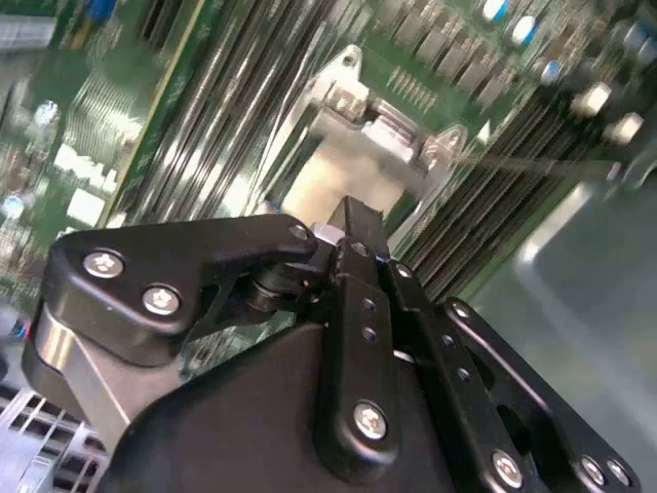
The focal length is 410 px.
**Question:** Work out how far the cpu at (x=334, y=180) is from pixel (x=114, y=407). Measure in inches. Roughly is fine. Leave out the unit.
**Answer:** 5

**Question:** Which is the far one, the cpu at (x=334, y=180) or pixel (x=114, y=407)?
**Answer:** cpu at (x=334, y=180)

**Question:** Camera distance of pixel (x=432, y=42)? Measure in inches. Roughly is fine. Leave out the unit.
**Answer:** 6

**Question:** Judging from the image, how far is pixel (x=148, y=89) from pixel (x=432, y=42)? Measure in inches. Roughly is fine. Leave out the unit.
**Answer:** 5

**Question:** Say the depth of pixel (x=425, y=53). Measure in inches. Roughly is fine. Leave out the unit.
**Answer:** 6

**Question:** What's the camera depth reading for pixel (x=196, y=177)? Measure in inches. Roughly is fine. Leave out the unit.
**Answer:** 7

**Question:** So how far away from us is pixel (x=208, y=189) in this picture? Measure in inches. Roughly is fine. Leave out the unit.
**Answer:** 7

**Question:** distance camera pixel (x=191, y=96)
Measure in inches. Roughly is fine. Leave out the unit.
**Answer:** 6

